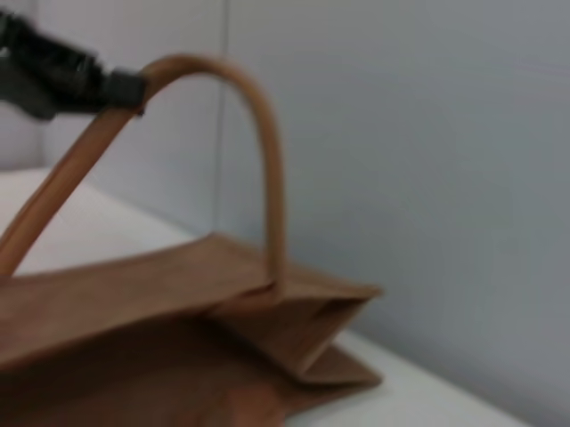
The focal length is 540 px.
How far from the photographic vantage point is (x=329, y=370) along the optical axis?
0.39 m

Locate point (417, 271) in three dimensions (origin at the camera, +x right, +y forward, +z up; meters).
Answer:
(0.106, 0.455, -0.048)

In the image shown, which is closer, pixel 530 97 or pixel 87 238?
pixel 530 97

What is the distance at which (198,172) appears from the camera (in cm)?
62.3

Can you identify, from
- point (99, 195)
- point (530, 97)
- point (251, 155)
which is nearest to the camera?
point (530, 97)

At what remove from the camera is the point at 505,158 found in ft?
1.25

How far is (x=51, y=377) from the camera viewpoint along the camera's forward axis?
353mm

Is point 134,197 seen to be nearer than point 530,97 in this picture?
No

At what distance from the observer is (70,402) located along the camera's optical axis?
1.091 feet

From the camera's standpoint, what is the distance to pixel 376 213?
1.523 ft

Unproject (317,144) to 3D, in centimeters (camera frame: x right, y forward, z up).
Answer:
(2.4, 48.6, 6.4)

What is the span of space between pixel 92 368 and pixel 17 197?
1.401 ft

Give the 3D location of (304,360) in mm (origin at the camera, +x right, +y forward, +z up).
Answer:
(9, 357, -97)

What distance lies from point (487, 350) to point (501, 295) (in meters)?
0.05

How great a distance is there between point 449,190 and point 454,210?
16mm

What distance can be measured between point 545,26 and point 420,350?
27.0 cm

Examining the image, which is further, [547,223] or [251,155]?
[251,155]

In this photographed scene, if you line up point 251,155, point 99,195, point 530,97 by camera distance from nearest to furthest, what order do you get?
point 530,97, point 251,155, point 99,195

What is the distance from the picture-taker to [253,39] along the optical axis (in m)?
0.51

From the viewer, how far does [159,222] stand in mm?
685

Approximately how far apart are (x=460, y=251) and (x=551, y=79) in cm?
14.2

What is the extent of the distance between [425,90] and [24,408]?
34.2 cm

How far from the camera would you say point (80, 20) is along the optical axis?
693 mm
